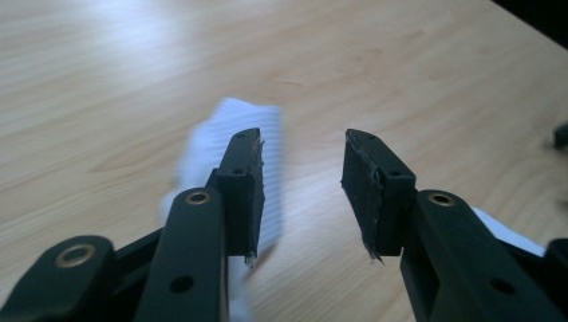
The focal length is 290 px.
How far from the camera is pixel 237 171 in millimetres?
83

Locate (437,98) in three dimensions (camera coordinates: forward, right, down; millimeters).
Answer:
(256, 137, -55)

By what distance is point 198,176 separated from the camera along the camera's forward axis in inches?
6.85

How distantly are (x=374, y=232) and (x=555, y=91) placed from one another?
34.1 centimetres

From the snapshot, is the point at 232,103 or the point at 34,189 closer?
the point at 34,189

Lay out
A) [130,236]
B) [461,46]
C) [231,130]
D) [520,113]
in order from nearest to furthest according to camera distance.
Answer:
1. [130,236]
2. [231,130]
3. [520,113]
4. [461,46]

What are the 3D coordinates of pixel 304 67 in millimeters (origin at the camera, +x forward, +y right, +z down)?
(243, 19, -78)

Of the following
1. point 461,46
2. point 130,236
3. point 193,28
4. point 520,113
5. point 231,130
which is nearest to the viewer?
point 130,236

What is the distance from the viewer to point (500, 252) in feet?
0.190

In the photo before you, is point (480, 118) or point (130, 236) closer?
point (130, 236)

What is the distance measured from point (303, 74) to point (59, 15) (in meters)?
0.195

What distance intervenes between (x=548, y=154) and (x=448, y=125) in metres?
0.092

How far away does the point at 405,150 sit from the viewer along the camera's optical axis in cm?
21.8

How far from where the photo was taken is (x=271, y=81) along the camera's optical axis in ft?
0.749

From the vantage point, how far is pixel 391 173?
81 millimetres

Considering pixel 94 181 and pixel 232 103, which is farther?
pixel 232 103

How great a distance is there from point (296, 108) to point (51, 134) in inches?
6.23

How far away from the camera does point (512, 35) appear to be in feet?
1.110

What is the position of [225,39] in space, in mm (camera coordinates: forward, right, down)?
(243, -48, -102)

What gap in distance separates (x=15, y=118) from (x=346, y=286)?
218 millimetres

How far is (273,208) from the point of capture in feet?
0.567

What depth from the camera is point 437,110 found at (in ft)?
0.813

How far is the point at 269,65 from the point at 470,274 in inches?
8.43
